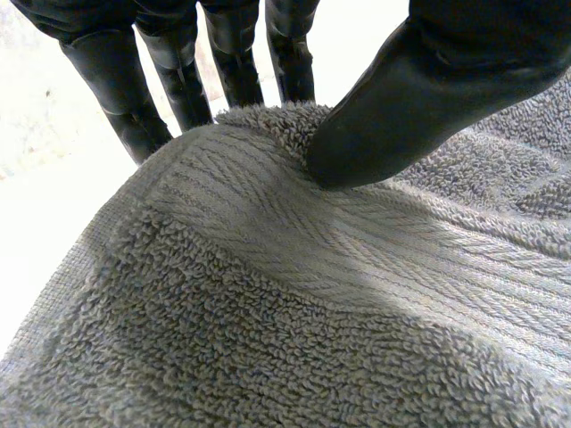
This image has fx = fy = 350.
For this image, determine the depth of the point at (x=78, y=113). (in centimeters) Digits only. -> 57.6
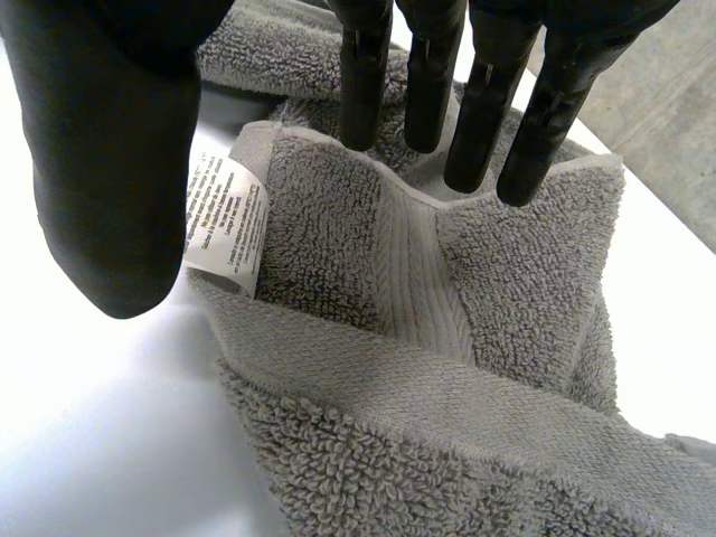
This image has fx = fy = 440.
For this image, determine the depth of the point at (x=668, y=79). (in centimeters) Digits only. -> 59.4
